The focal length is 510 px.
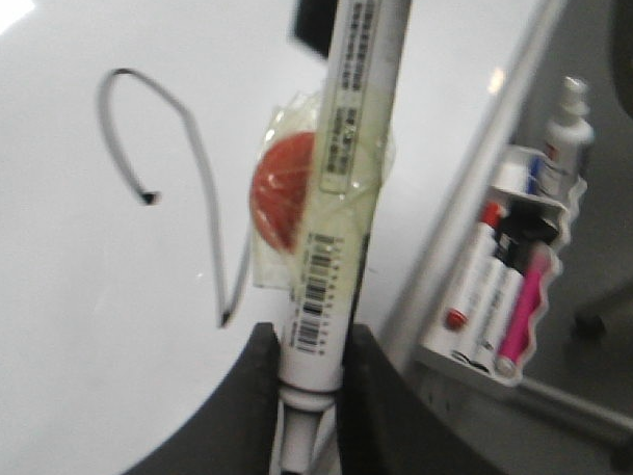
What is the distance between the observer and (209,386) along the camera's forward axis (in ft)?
0.677

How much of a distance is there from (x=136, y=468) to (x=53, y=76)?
19.4 cm

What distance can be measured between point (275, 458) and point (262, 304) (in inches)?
4.82

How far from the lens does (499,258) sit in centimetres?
46.8

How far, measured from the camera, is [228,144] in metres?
0.243

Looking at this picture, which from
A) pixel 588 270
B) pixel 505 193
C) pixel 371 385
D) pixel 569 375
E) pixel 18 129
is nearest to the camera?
pixel 371 385

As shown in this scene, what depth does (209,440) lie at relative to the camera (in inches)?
2.76

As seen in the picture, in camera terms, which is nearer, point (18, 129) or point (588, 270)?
point (18, 129)

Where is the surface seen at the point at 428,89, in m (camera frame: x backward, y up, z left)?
(-0.333, 0.097, -0.074)

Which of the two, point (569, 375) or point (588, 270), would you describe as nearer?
point (569, 375)

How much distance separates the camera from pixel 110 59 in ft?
0.736

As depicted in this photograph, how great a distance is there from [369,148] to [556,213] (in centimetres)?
44.7

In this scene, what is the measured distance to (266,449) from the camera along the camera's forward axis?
0.072m

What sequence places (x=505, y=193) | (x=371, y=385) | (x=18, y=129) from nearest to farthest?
(x=371, y=385) → (x=18, y=129) → (x=505, y=193)

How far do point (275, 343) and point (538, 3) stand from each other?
0.460 meters

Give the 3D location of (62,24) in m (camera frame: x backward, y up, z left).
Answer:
(-0.217, 0.091, 0.109)

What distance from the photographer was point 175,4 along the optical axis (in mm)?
251

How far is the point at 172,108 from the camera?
23.3 centimetres

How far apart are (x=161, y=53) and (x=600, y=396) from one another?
110.1 cm

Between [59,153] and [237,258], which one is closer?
[59,153]

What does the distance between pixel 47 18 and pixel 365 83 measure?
18.3cm

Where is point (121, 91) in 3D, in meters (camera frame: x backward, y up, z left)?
(-0.223, 0.064, 0.086)

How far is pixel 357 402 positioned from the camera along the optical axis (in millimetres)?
89
